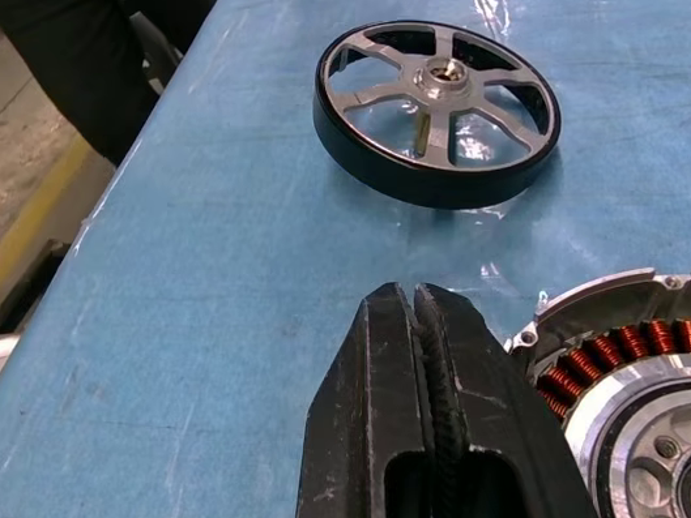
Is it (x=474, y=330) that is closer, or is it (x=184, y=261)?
(x=474, y=330)

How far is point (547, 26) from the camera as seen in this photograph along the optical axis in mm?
222

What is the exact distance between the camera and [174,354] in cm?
15.6

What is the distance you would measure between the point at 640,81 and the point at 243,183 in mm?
155

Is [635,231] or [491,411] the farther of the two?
[635,231]

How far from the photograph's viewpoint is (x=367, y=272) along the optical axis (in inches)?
6.31

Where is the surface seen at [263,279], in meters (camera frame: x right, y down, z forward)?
(-0.026, 0.007, 0.166)

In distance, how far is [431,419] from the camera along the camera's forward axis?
64mm

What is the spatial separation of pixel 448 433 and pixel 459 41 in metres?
0.165

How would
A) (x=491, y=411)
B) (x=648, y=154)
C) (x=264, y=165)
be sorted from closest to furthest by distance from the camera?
(x=491, y=411) → (x=648, y=154) → (x=264, y=165)

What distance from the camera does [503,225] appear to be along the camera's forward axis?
0.162 m

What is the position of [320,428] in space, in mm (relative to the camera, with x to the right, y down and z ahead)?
(-3, 21, 65)

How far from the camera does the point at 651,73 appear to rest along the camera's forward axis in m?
0.192

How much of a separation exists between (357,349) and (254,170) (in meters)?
0.138

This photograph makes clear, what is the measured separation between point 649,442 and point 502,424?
57mm

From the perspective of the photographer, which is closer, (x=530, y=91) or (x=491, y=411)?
(x=491, y=411)

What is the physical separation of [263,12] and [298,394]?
0.225m

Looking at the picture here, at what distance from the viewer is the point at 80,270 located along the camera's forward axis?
0.611 feet

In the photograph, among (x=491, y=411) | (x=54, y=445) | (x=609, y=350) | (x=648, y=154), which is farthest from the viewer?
(x=648, y=154)

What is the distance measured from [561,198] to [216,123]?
0.145 m

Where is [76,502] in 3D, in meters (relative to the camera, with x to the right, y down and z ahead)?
(-0.070, 0.064, 0.134)

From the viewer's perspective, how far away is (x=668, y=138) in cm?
17.1

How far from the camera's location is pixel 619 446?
9.9 cm
